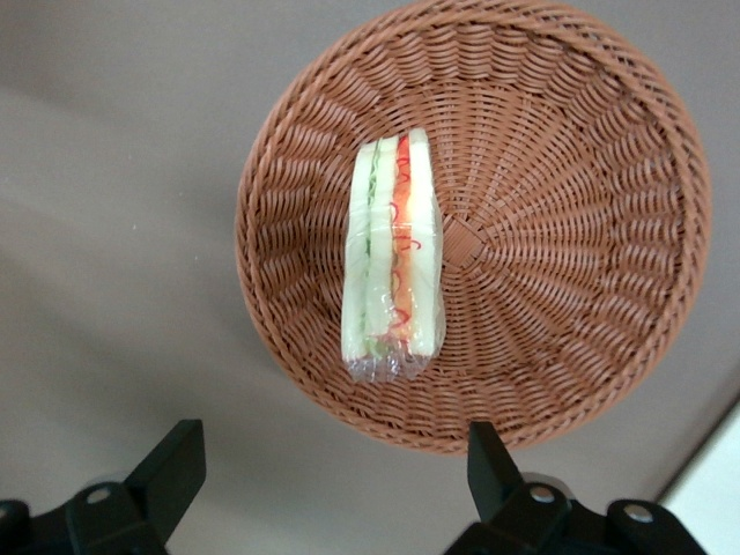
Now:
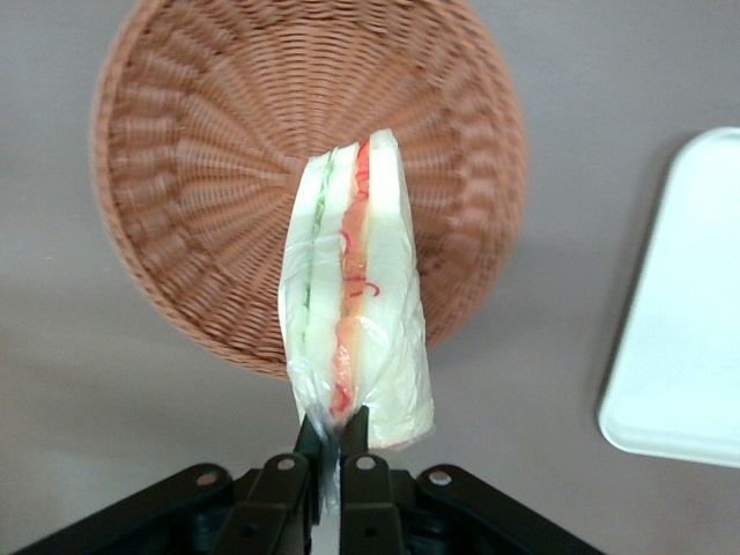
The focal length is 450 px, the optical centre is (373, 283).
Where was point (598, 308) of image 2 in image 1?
[671, 439]
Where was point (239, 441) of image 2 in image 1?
[270, 466]
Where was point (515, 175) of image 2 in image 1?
[676, 315]
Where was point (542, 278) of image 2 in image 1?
[632, 397]
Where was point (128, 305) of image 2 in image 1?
[203, 302]
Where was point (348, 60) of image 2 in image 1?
[539, 142]
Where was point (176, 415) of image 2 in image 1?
[211, 424]
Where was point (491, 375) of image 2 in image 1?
[548, 471]
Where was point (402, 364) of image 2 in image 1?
moved
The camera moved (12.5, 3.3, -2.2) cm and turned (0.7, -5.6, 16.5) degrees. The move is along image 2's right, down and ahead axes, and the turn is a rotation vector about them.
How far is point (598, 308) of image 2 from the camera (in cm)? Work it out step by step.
Same point in image 1: (671, 439)
Lens distortion: small
Without the rotation = (671, 439) rotated by (-0.7, 5.6, -16.5) degrees = (776, 352)
Parallax in x = 776 - 598 = 178 px
Pixels from centre = 776 - 373 = 403 px
Depth = (focal length * move right - pixels from centre * move ahead) / parallax = (450 * 12.5 - 403 * (-2.2)) / 178 = (5625 - (-886.6)) / 178 = 6511.6 / 178 = 36.6 cm
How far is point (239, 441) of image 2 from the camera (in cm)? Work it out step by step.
Same point in image 1: (270, 466)
Lens distortion: small
Without the rotation = (270, 466) rotated by (-0.7, 5.6, -16.5) degrees = (371, 486)
Parallax in x = 371 - 239 = 132 px
Pixels from centre = 371 - 373 = -2 px
Depth = (focal length * move right - pixels from centre * move ahead) / parallax = (450 * 12.5 - (-2) * (-2.2)) / 132 = (5625 - 4.4) / 132 = 5620.6 / 132 = 42.6 cm
